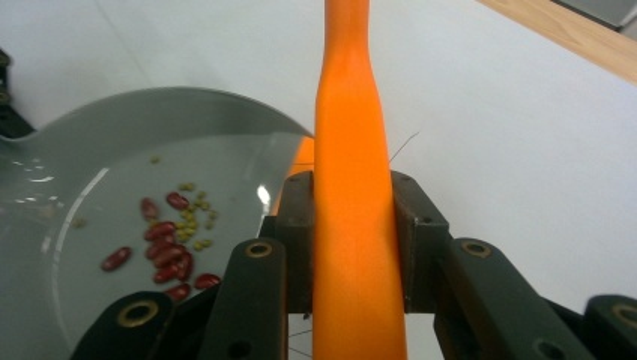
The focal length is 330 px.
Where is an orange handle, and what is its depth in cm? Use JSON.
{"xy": [359, 318], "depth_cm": 7.4}
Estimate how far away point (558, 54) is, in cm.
26.8
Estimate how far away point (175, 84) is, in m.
0.251
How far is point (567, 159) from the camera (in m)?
0.213
